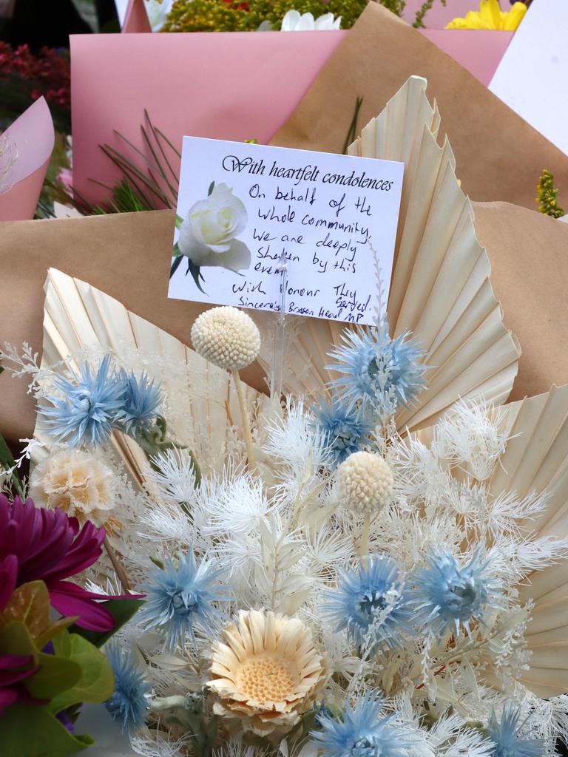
If I'm looking through this camera, how far away is the card holder stick, in cm? Leave out the unit.
54.8

Determine whether the surface at (274,69) is located at a distance greater than 80 cm from the camera.
No.

Guess how far the white condolence card is from the lens. In cm, please. Leave out the unit.
54.5

